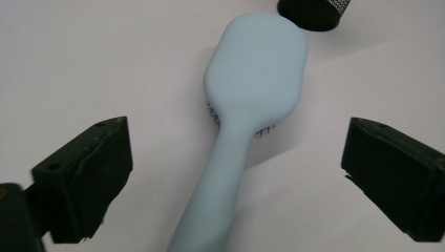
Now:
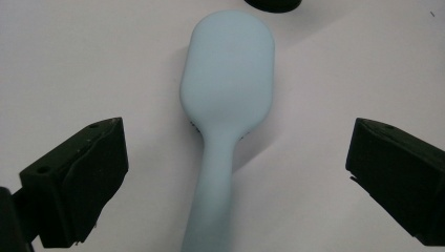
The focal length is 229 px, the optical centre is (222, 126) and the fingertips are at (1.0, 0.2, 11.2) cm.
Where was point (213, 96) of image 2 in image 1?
[238, 84]
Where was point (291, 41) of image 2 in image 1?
[325, 56]
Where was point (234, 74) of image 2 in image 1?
[262, 67]
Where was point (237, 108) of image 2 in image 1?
[261, 99]
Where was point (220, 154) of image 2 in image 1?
[236, 140]
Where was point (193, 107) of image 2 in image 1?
[215, 93]
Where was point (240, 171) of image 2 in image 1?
[255, 169]
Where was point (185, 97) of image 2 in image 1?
[208, 82]
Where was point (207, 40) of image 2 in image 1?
[239, 34]
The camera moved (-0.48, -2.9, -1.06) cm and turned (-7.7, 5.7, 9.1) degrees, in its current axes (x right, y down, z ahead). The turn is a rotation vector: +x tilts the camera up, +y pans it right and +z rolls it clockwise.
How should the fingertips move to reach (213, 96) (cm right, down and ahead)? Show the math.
Same point in image 1: (238, 84)
Lens distortion: small
Without the rotation = (238, 84) rotated by (7.7, -5.7, -9.1) degrees = (206, 51)
Shift in y = 51 - 96 = -45 px
Pixels from centre = 51 - 126 = -75 px
Depth = (focal length * move down - pixels from centre * move ahead) / shift = (229 * (-2.9) - (-75) * (-1.06)) / (-45) = (-664.1 - 79.5) / (-45) = -743.6 / (-45) = 16.5 cm
Right of the camera = (x - centre x) * depth / focal length = (213 - 222) * 16.5 / 229 = -0.6 cm
Down from the camera = (y - centre y) * depth / focal length = (96 - 126) * 16.5 / 229 = -2.2 cm
Offset = (right, down, depth) - fingertips = (-0.6, -2.2, 16.5) - (1.0, 0.2, 11.2) = (-1.6, -2.4, 5.3) cm
Between the fingers? no
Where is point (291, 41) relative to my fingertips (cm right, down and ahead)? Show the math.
Same point in image 1: (325, 56)
Lens distortion: small
Without the rotation = (325, 56) rotated by (7.7, -5.7, -9.1) degrees = (289, 10)
Shift in y = 10 - 41 = -31 px
Pixels from centre = 10 - 126 = -116 px
Depth = (focal length * move down - pixels from centre * move ahead) / shift = (229 * (-2.9) - (-116) * (-1.06)) / (-31) = (-664.1 - 122.96) / (-31) = -787.06 / (-31) = 25.4 cm
Right of the camera = (x - centre x) * depth / focal length = (291 - 222) * 25.4 / 229 = 7.7 cm
Down from the camera = (y - centre y) * depth / focal length = (41 - 126) * 25.4 / 229 = -9.4 cm
Offset = (right, down, depth) - fingertips = (7.7, -9.4, 25.4) - (1.0, 0.2, 11.2) = (6.7, -9.6, 14.2) cm
Between the fingers? no
